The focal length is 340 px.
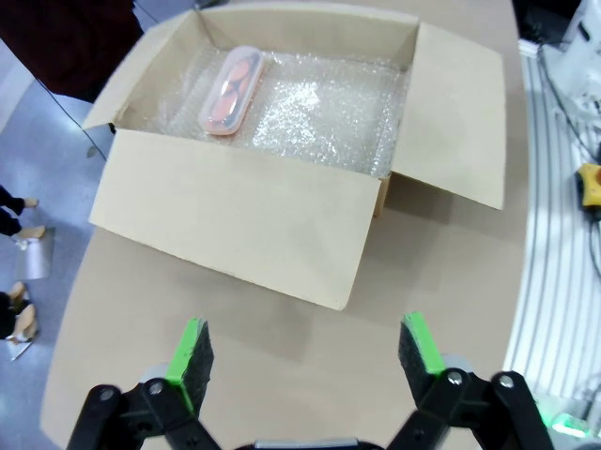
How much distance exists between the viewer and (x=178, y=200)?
1.166 ft

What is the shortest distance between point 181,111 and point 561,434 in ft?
2.646

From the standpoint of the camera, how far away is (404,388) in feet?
1.101

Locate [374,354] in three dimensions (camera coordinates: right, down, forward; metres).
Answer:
(0.082, 0.138, 0.354)

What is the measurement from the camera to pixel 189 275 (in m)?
0.418

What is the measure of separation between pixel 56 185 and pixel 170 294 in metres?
1.857

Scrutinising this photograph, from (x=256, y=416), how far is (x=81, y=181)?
1.832m

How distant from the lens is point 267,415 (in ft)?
1.139

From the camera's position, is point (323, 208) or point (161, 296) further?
point (161, 296)

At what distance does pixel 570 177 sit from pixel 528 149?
24.2 cm

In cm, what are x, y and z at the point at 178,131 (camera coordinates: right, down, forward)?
(-18.7, -15.2, 48.7)

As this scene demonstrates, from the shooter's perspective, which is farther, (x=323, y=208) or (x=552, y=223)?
(x=552, y=223)

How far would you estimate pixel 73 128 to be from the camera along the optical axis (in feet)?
5.976

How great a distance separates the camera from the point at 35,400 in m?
1.252

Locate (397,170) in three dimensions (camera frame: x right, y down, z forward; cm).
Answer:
(9.0, -5.6, 30.4)

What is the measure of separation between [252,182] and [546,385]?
0.542m

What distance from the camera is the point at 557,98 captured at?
0.573 metres

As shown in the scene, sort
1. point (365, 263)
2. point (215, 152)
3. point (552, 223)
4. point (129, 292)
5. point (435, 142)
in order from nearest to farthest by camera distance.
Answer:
1. point (435, 142)
2. point (215, 152)
3. point (365, 263)
4. point (129, 292)
5. point (552, 223)

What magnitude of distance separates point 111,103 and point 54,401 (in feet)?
1.523

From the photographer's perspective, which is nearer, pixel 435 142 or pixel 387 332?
pixel 435 142

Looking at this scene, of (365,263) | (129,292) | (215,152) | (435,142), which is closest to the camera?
(435,142)

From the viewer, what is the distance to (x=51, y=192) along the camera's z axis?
1.673 m

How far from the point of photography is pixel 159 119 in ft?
1.539
